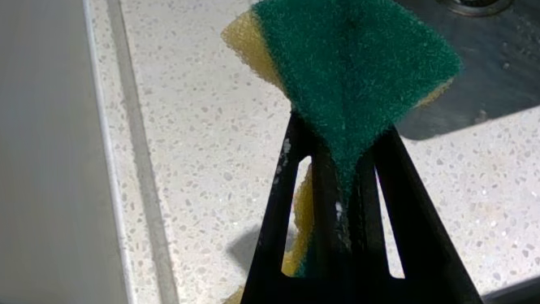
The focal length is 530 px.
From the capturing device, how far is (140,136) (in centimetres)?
31.1

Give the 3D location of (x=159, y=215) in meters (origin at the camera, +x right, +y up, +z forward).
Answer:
(-0.061, -0.035, 0.294)

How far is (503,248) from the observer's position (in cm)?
28.8

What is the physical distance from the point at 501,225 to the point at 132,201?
8.07 inches

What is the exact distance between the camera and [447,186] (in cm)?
30.1

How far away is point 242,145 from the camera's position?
1.018 ft

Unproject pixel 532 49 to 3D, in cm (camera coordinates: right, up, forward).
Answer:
(30.7, 11.9, 60.4)

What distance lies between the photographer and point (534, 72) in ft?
1.937

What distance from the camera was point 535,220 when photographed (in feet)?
0.965

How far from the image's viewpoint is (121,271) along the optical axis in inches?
10.51

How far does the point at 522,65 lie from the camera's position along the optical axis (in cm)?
59.5

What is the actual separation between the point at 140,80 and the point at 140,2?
5.9 centimetres

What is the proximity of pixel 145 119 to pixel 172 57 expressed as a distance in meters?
0.045

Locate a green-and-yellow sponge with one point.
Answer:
(347, 48)

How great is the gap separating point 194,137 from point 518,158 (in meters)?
0.192
